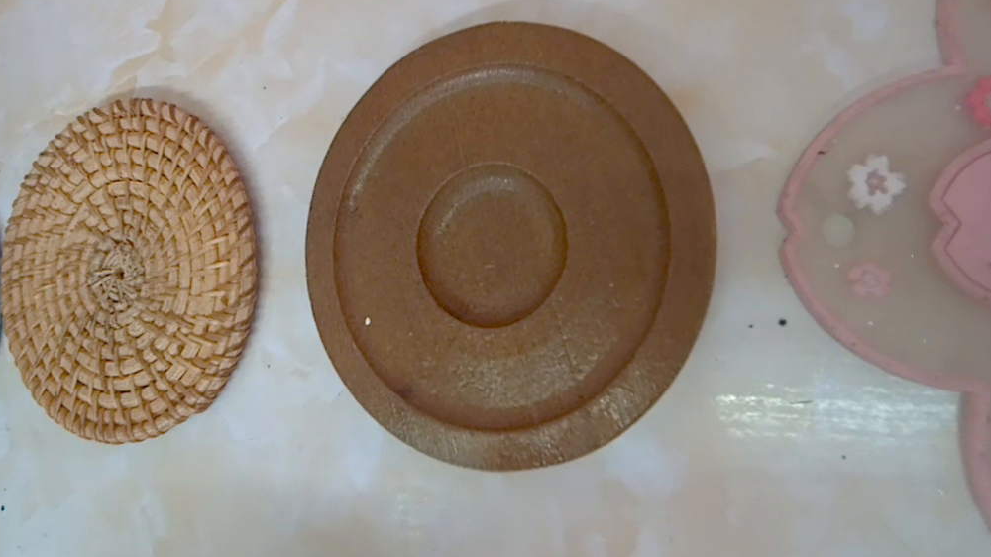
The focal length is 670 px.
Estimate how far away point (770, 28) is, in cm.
16.5
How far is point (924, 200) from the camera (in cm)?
15.0
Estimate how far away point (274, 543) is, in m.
0.199
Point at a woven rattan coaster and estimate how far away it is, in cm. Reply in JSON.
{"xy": [129, 258], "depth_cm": 22.2}
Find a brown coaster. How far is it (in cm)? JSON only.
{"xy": [512, 200], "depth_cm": 17.5}
